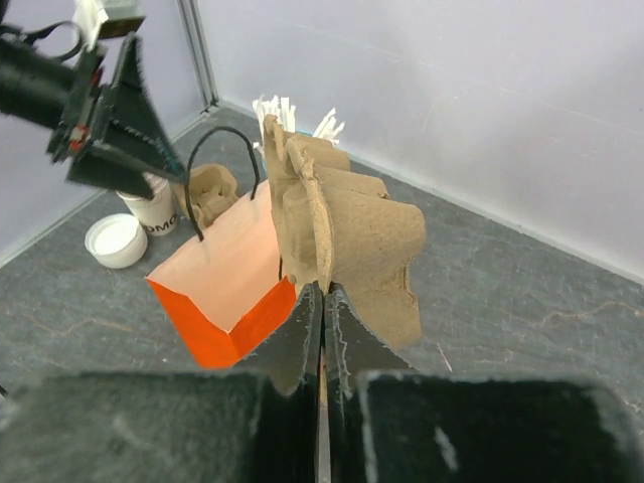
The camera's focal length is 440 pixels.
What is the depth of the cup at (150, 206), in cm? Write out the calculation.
Actual size ~ 7.5 cm
Edge pixels: (136, 217), (171, 191)
Size in pixels = sqrt((171 - 136)**2 + (217 - 191)**2) = 44 px
Depth = focal length * actual size / size in pixels = 440 * 7.5 / 44 = 75.0 cm
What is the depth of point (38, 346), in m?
0.662
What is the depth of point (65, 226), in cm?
81.3
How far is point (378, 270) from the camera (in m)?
0.162
